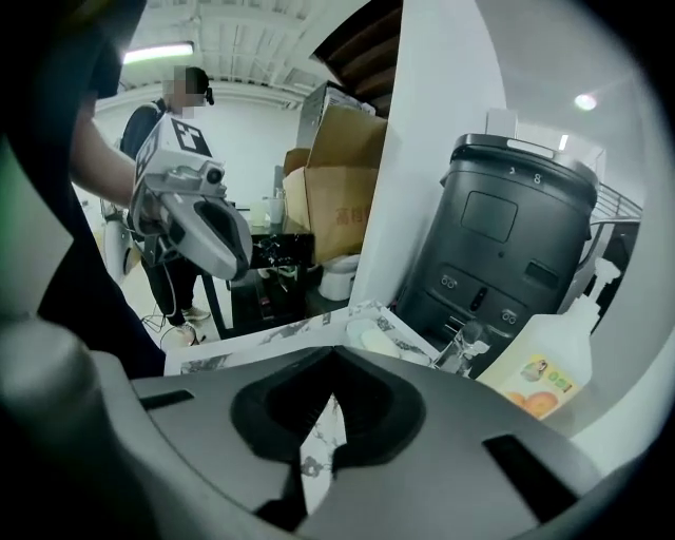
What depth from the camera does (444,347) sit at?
0.505 metres

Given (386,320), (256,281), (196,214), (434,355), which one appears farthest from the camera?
(256,281)

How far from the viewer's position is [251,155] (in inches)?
85.39

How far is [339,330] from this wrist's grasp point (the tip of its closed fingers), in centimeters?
23.1

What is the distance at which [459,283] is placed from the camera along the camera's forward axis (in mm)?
456

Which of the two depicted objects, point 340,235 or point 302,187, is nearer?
point 302,187

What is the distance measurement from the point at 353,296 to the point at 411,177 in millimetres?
652

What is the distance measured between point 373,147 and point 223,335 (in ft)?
3.864

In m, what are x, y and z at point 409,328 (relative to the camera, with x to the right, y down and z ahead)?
(0.160, 0.133, 0.324)

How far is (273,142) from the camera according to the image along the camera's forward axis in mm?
2245

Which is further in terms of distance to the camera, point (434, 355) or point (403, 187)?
point (403, 187)

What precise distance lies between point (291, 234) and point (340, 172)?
1.194 ft

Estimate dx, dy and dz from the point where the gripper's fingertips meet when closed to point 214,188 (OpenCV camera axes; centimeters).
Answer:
(-13.3, -14.4, 3.7)

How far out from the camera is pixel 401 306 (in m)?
0.709

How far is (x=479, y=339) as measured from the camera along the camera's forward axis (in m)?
0.153

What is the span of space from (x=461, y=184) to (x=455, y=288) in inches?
13.80

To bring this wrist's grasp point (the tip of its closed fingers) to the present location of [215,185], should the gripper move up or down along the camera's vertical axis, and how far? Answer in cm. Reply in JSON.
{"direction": "up", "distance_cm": 14.7}

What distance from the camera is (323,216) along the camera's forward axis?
720 millimetres

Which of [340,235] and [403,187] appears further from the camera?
[340,235]

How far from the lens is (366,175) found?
0.740 m

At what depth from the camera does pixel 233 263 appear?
0.117 meters

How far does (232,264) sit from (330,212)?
668mm

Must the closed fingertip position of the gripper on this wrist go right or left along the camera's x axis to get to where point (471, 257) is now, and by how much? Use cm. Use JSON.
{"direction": "right", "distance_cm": 42.9}

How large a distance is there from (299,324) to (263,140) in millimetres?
3183

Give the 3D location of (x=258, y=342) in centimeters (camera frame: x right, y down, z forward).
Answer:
(-13.1, 12.3, 23.7)

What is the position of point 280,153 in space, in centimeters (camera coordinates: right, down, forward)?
(-102.1, -204.4, 237.7)

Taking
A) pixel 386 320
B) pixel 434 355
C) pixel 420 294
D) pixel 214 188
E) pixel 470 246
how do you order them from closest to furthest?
pixel 214 188 → pixel 434 355 → pixel 386 320 → pixel 470 246 → pixel 420 294
